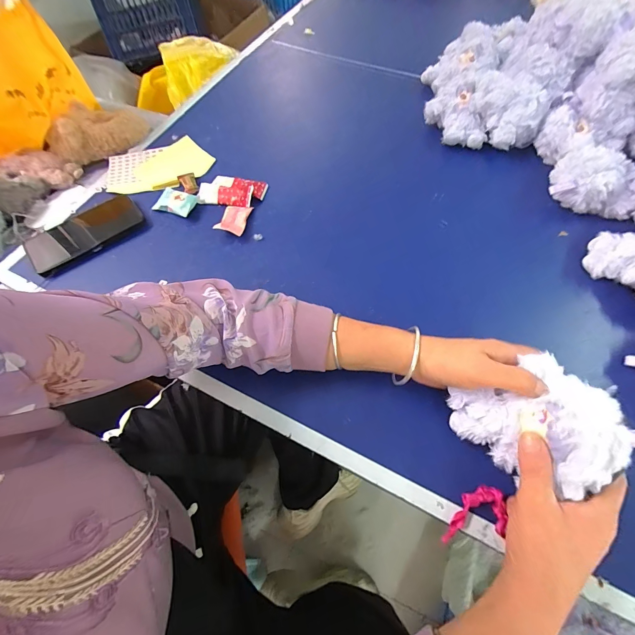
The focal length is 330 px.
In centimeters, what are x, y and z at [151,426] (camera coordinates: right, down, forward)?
(-25.9, 17.1, 51.1)

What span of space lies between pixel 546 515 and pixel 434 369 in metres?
0.14

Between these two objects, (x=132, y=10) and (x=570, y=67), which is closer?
(x=570, y=67)

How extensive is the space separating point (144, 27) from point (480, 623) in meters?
1.61

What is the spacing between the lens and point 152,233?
51.0cm

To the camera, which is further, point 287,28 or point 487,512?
point 287,28

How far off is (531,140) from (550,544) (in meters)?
0.60

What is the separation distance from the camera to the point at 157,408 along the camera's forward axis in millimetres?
538

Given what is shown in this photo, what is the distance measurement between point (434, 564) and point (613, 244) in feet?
2.31

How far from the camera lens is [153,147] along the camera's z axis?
1.926 feet

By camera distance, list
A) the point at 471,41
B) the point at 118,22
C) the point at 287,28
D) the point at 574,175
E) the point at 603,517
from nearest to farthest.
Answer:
1. the point at 603,517
2. the point at 574,175
3. the point at 471,41
4. the point at 287,28
5. the point at 118,22

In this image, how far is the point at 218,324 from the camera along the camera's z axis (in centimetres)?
34.3

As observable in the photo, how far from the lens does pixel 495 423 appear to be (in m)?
0.31

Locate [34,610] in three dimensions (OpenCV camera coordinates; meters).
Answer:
(-0.161, 0.166, 0.185)

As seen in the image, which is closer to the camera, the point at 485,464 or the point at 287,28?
the point at 485,464

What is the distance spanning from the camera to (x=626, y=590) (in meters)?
0.30

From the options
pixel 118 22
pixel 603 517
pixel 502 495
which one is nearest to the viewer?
pixel 603 517

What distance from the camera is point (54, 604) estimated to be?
19.6 centimetres

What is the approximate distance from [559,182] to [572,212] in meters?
0.05

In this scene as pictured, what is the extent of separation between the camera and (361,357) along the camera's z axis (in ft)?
1.15

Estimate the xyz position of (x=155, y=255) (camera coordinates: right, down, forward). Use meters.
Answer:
(-0.250, -0.095, 0.505)

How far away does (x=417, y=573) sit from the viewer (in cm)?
71.4

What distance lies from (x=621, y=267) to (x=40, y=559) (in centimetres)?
63.9
